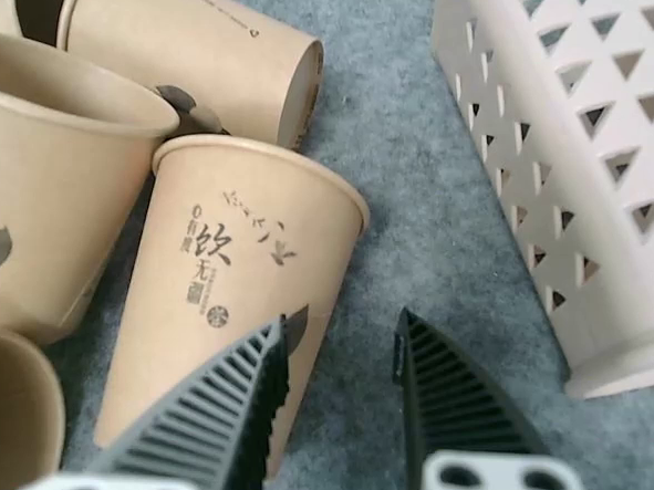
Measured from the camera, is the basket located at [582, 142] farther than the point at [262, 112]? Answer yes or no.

no

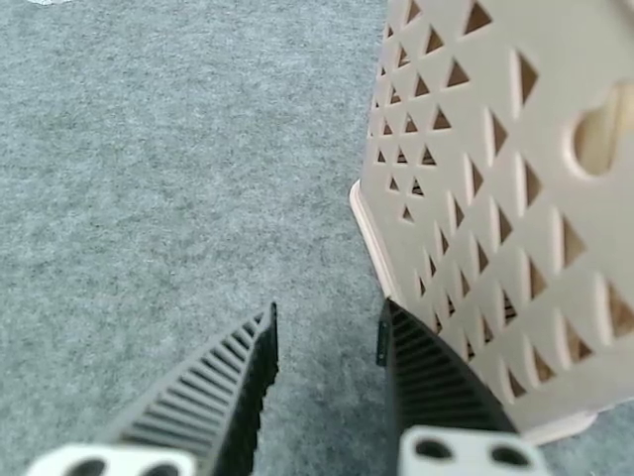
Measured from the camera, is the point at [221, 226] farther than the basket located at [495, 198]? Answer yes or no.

yes

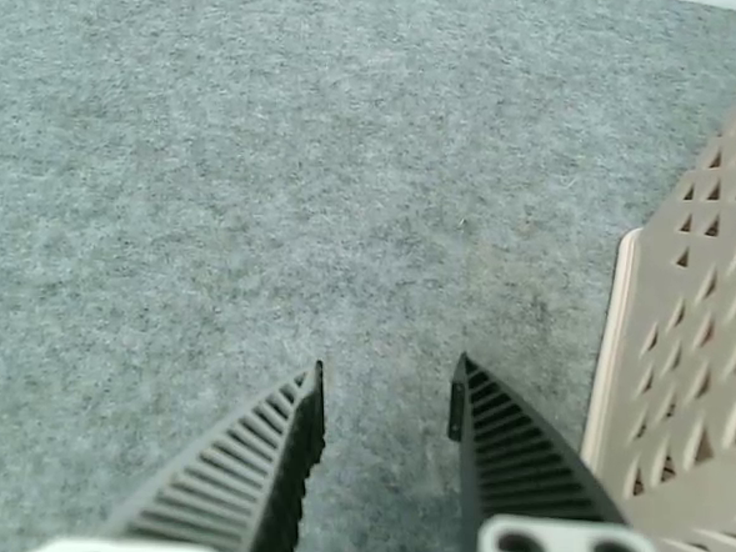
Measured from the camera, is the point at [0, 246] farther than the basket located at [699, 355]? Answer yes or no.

yes

